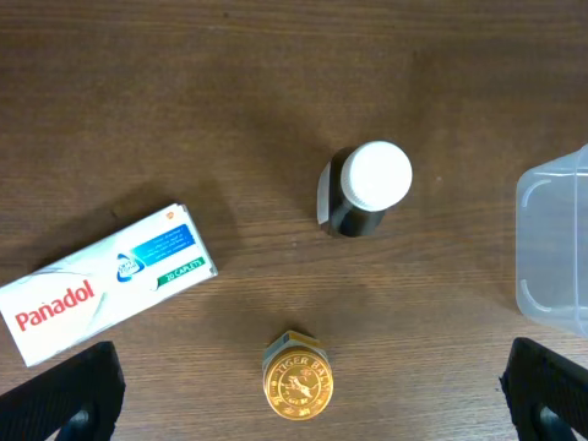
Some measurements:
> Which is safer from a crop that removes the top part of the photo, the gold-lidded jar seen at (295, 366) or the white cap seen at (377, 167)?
the gold-lidded jar
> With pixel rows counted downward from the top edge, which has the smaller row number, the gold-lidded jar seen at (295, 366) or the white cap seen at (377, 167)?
the white cap
